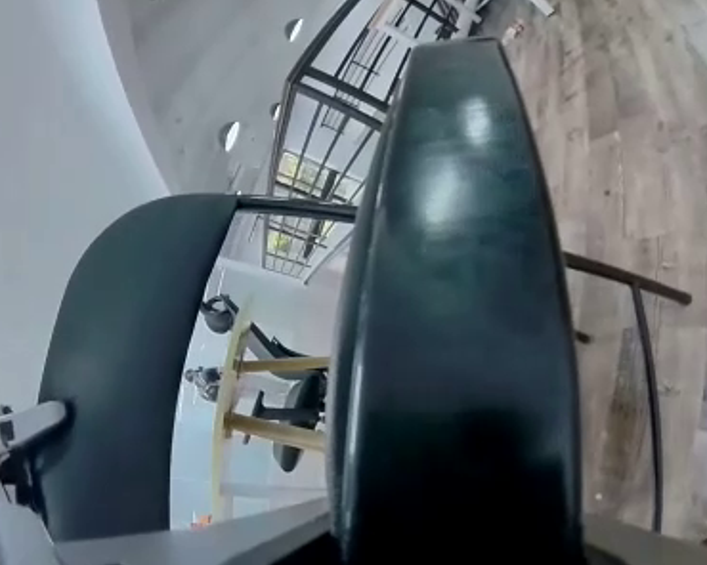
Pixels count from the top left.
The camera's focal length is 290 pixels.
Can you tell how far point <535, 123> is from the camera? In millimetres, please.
978
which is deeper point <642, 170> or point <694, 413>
point <642, 170>
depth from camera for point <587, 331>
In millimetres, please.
531
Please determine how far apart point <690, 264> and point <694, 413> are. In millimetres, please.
309
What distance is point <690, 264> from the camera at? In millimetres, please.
340
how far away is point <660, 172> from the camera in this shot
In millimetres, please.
455
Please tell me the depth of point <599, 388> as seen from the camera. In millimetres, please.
450
